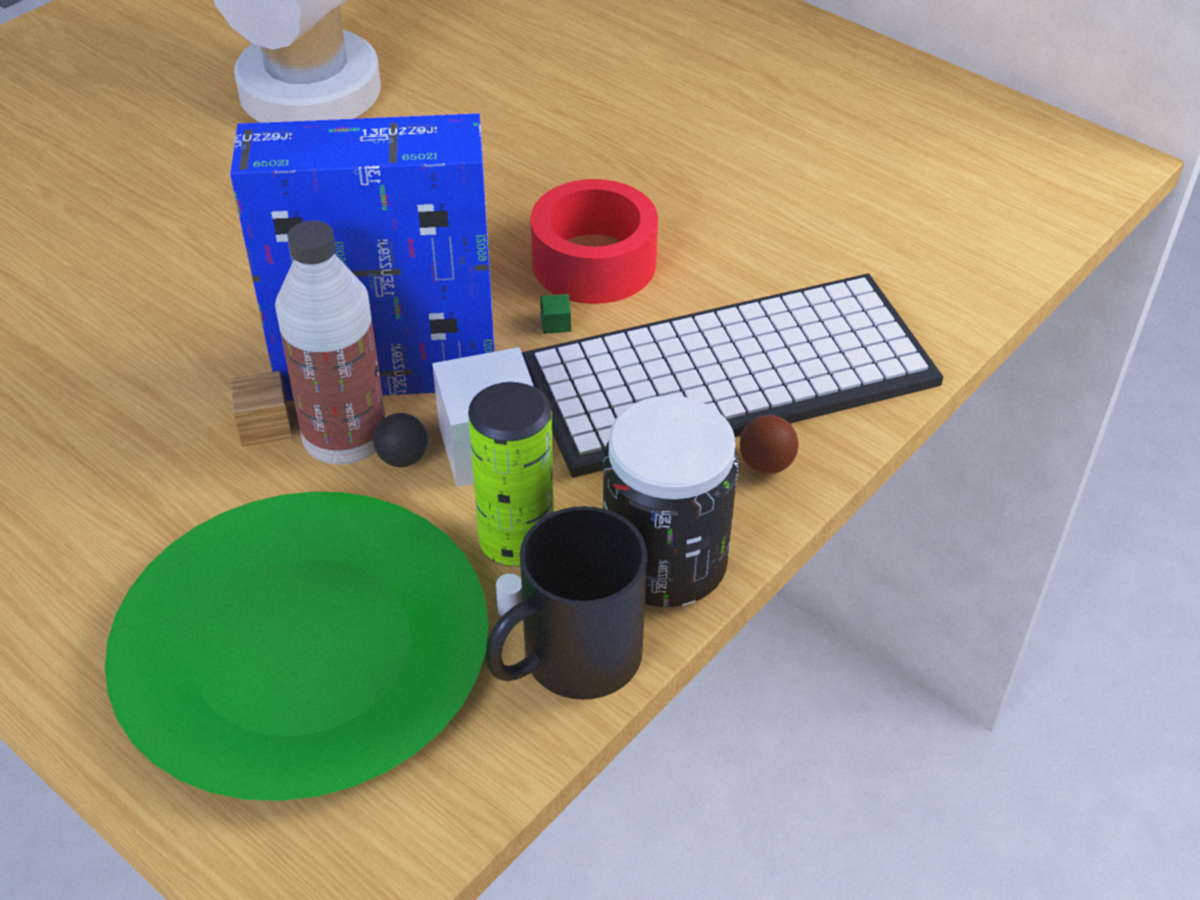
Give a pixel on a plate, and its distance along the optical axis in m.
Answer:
(296, 646), 0.978 m

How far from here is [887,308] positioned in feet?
3.924

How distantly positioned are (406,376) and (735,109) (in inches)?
18.71

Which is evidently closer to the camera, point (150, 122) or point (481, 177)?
point (481, 177)

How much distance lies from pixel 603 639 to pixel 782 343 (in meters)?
0.350

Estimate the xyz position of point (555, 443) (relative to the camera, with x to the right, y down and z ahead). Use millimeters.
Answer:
(-33, -5, 1111)

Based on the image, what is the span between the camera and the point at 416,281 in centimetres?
106.4

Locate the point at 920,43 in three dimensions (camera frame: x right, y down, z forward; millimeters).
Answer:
(319, -404, 1480)

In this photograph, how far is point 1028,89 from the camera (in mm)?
1427

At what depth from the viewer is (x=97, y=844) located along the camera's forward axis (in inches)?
75.54

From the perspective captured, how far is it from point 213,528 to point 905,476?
1053mm

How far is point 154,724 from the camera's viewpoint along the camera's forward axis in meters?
0.926

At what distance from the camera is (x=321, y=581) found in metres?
1.015

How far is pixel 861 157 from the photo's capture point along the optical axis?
1.360 meters

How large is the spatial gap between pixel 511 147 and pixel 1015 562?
0.848 meters

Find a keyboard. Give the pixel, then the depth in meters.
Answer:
[735,364], 1.146 meters

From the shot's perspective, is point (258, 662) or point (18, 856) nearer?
point (258, 662)

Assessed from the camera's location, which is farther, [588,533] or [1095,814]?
[1095,814]

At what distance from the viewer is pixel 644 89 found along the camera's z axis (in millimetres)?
1433
